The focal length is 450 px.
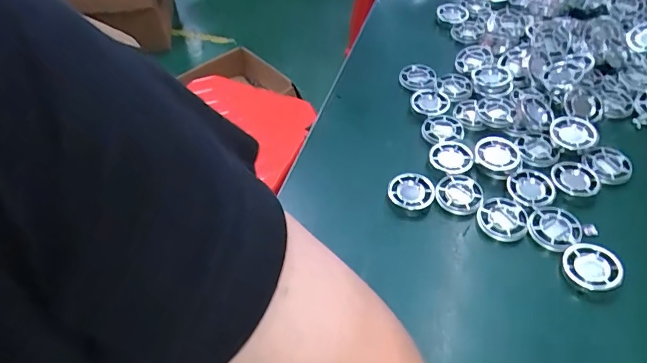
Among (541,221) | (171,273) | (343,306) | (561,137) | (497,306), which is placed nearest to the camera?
(171,273)

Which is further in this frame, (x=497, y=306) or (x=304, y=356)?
(x=497, y=306)

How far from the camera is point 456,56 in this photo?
1.698 feet

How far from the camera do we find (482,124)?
437 millimetres

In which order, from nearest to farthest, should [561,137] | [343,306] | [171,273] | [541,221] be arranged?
1. [171,273]
2. [343,306]
3. [541,221]
4. [561,137]

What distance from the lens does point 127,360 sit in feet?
0.629

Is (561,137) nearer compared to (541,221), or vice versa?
(541,221)

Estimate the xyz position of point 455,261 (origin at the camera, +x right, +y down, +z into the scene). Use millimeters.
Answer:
(102, 62, 351)

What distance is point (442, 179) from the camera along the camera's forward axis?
1.314 ft

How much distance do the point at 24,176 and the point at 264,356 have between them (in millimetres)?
118

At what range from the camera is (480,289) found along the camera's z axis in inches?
13.30

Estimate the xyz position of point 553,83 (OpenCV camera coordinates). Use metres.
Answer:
(0.239, -0.102, 0.469)

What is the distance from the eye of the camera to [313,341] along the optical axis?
211 mm

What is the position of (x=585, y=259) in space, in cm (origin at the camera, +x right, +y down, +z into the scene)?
(20.0, 5.9, 34.4)

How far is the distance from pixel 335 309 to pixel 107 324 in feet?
0.335

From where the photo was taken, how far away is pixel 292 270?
0.212m

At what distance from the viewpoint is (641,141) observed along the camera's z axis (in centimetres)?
43.5

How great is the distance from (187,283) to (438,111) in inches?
13.00

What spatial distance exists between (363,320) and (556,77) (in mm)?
377

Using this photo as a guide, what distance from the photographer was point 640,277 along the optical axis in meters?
0.336

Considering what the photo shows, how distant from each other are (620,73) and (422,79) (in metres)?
0.210

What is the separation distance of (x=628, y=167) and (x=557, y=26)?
19.9cm

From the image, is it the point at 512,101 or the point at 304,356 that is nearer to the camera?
the point at 304,356
